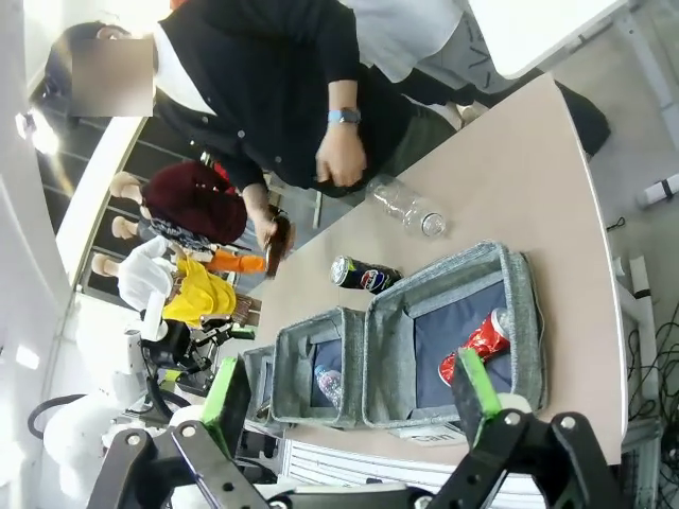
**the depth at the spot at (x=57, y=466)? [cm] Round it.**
Roughly 374 cm from the viewpoint.

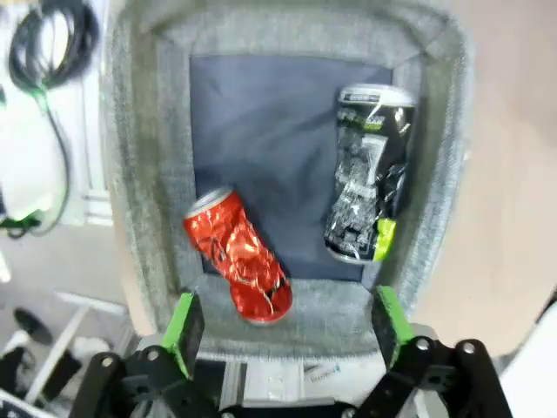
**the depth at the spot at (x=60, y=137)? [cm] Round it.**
Roughly 37 cm from the viewpoint.

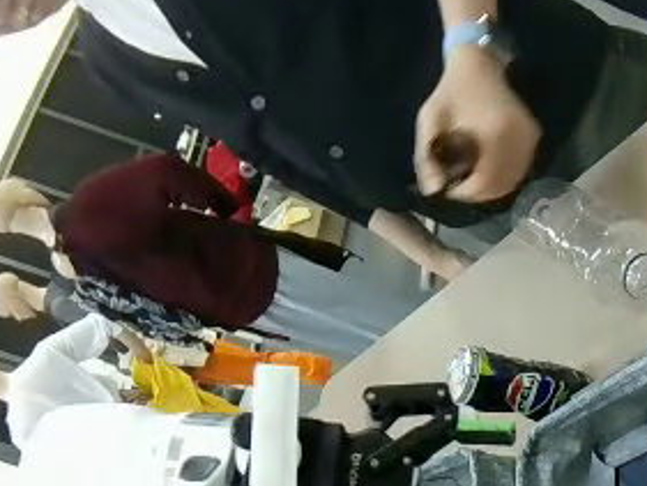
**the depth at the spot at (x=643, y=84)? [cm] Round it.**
Roughly 98 cm from the viewpoint.

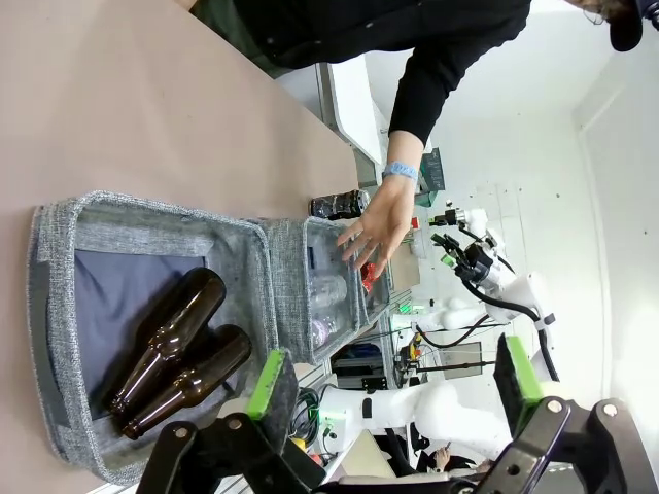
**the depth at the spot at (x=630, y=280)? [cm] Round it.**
Roughly 230 cm from the viewpoint.

